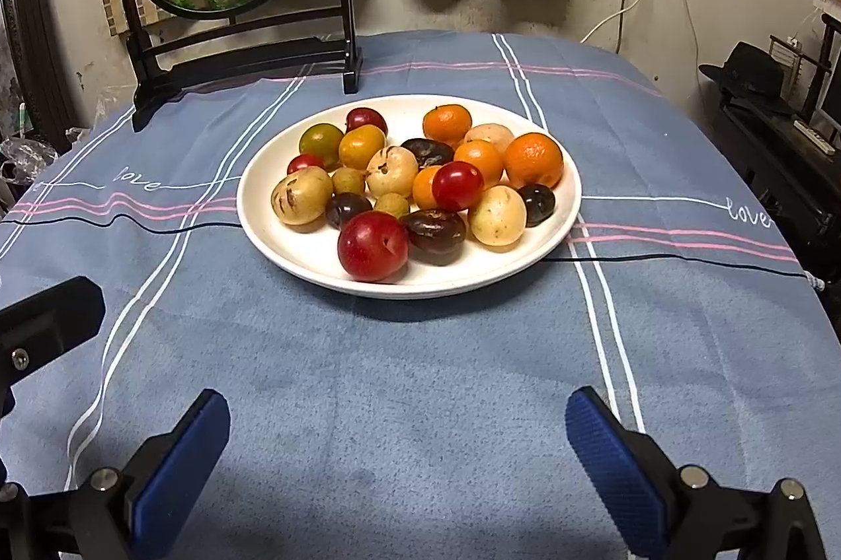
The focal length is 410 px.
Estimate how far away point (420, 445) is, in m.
0.182
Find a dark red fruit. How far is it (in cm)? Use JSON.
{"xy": [373, 243], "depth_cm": 22.2}
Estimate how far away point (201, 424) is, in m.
0.082
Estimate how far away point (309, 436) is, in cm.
18.8
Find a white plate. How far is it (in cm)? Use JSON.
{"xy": [304, 252], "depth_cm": 26.9}
